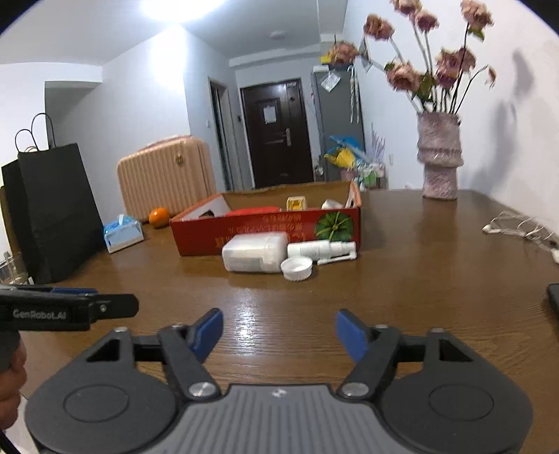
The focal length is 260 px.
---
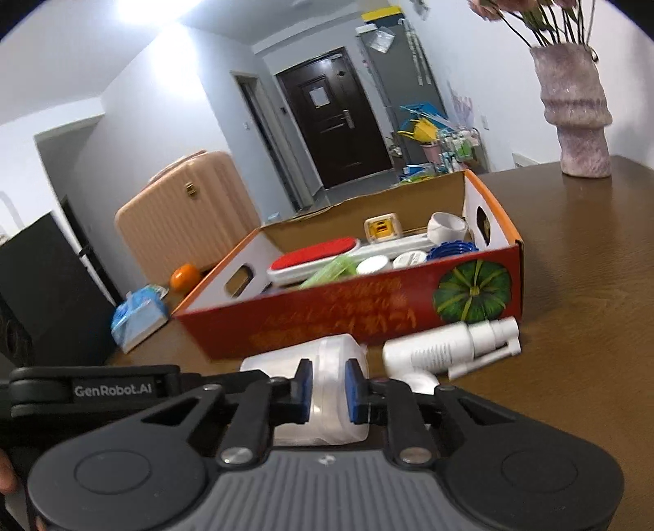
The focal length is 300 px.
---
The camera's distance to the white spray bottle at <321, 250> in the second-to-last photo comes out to 13.9 inches.
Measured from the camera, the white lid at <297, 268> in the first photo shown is 13.0 inches away.
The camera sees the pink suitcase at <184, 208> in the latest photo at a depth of 21.0 inches.
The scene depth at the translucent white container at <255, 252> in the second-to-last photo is 13.5 inches.
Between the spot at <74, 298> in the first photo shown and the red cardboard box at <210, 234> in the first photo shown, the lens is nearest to the spot at <74, 298> in the first photo shown.
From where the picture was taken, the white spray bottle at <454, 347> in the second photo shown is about 7.1 inches away.
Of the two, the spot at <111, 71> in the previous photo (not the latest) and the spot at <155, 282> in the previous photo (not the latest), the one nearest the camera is the spot at <155, 282> in the previous photo (not the latest).
